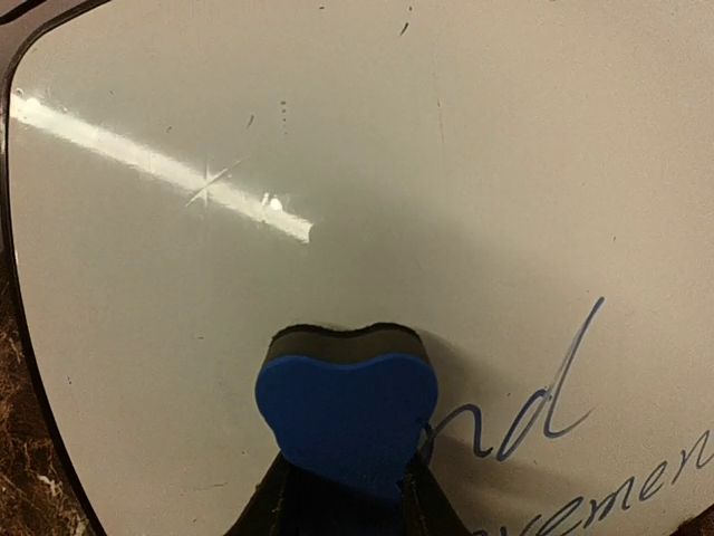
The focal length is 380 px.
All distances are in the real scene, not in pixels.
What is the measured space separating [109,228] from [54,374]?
0.193ft

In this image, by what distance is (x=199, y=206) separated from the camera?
0.345 feet

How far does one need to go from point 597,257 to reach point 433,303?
5.9 cm

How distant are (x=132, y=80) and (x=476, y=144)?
0.11 meters

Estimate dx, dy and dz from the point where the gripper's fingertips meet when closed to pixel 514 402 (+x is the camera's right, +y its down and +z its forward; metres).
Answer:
(0.053, -0.009, 0.016)

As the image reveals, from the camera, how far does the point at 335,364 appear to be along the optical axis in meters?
0.07

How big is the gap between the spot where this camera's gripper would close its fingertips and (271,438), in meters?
0.03

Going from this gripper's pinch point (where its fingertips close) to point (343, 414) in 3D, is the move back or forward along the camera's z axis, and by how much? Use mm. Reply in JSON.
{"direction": "back", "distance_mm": 18}

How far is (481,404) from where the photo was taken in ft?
0.36

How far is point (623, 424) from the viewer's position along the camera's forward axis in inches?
4.34

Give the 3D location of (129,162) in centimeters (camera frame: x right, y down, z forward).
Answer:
(-6.8, -3.3, 10.4)

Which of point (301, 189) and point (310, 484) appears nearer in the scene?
point (310, 484)

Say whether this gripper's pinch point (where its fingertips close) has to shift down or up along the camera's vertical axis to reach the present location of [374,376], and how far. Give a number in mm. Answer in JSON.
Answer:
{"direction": "up", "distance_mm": 30}

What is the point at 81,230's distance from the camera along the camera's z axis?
104mm

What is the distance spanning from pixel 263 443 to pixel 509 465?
0.08 m

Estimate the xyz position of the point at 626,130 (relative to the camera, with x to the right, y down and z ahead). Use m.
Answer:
(0.101, -0.050, 0.106)

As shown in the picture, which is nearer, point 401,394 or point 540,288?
point 401,394

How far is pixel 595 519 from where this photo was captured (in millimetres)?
113

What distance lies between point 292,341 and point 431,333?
4.3cm

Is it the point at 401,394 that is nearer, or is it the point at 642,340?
the point at 401,394

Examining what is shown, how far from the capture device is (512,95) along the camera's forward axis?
0.10 meters

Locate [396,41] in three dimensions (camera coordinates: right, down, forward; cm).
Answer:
(1.5, -7.0, 10.4)

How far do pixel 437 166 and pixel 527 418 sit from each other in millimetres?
85

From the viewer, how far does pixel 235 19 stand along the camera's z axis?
0.335 ft

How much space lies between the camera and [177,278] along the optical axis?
106mm
